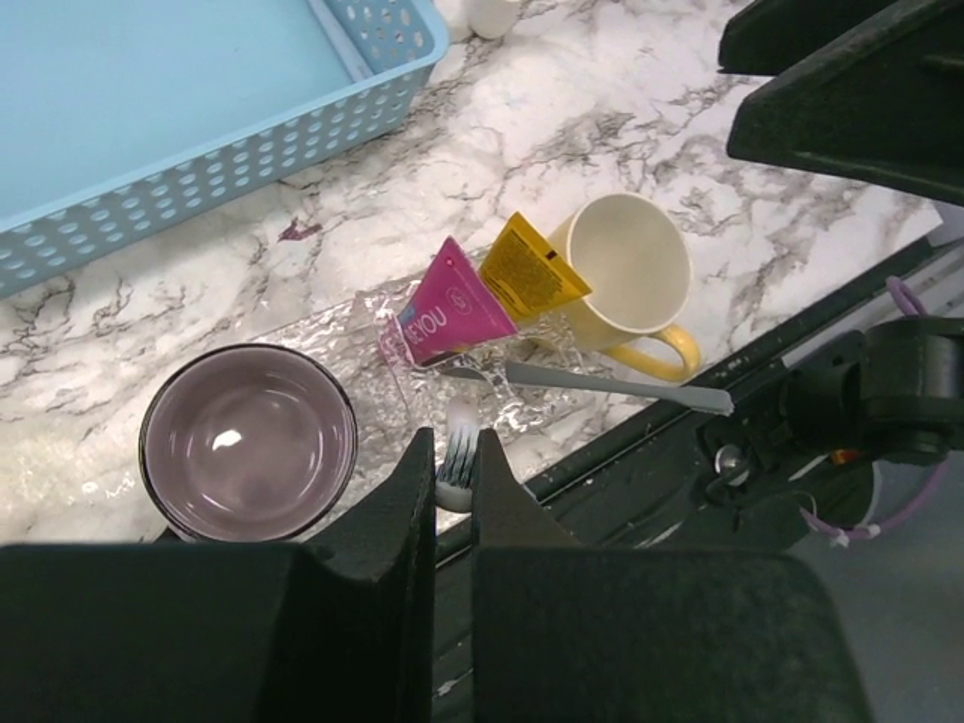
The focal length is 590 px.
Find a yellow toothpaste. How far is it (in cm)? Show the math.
Pixel: (530, 279)
Edge pixels: (495, 242), (554, 306)
Apparent size = √((554 − 495)² + (306 − 242)²) = 87 px
Actual size ≈ 3.9 cm
Distance = focal length × actual size ÷ apparent size = 590 × 3.9 ÷ 87 = 26.4 cm
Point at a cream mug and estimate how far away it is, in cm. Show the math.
Pixel: (621, 241)
Edge pixels: (608, 195), (643, 372)
Apparent size = √((643 − 608)² + (372 − 195)²) = 180 px
Actual size ≈ 11.2 cm
Distance = focal length × actual size ÷ apparent size = 590 × 11.2 ÷ 180 = 36.7 cm
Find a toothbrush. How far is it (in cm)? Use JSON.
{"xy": [460, 443], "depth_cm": 13.8}
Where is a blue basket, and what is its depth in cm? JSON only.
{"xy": [152, 112], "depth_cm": 35.1}
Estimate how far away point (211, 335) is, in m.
0.34
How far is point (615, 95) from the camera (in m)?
0.48
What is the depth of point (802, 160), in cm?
12.7
